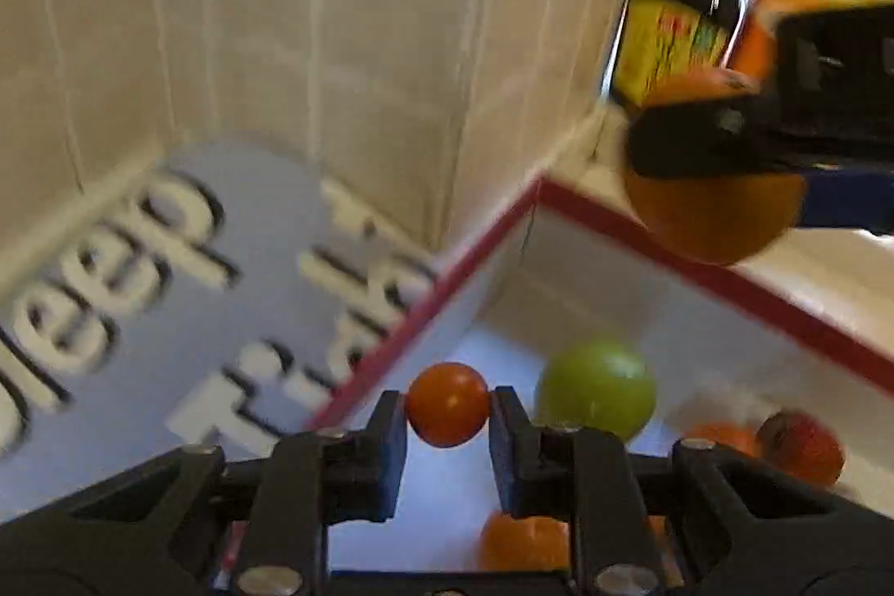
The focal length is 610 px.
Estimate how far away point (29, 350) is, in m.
0.229
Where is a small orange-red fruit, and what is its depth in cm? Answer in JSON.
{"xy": [447, 403], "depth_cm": 13.6}
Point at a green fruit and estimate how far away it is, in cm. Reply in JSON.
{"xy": [597, 388], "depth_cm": 23.0}
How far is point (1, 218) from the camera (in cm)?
24.8
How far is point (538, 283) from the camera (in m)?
0.317
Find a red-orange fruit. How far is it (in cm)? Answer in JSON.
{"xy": [801, 446], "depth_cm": 22.2}
